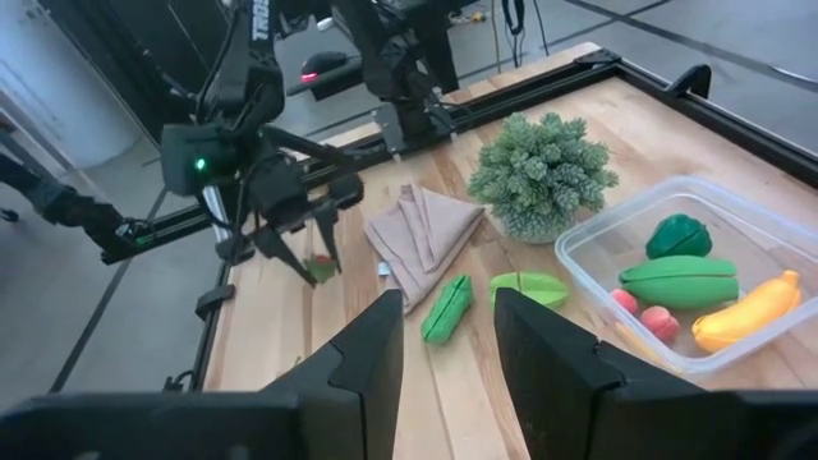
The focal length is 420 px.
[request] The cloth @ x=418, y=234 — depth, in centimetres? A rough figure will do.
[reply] That's 55 centimetres.
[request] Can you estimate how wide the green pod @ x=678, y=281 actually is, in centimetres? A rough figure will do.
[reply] Maybe 5 centimetres.
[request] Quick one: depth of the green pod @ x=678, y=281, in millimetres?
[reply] Depth: 364 millimetres.
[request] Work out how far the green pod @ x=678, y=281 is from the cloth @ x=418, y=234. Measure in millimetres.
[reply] It's about 293 millimetres.
